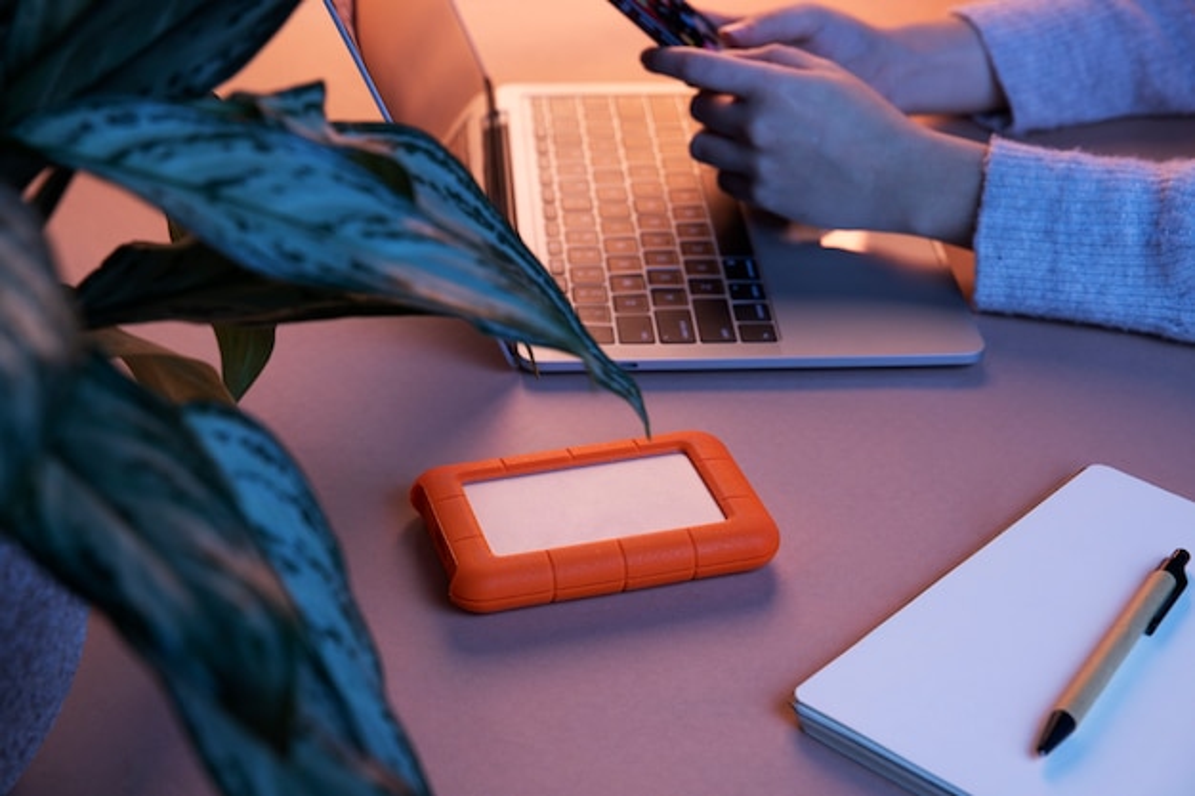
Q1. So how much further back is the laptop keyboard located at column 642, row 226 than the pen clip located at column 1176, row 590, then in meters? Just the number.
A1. 0.251

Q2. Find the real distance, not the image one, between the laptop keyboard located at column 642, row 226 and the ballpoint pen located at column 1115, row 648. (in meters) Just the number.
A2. 0.374

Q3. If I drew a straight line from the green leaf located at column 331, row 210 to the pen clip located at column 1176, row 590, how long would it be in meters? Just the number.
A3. 0.404

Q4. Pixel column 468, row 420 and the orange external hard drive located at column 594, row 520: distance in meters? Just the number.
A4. 0.111

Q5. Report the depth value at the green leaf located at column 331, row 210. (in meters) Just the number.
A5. 0.589

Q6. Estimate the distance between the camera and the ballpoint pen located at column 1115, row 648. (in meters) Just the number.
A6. 0.805

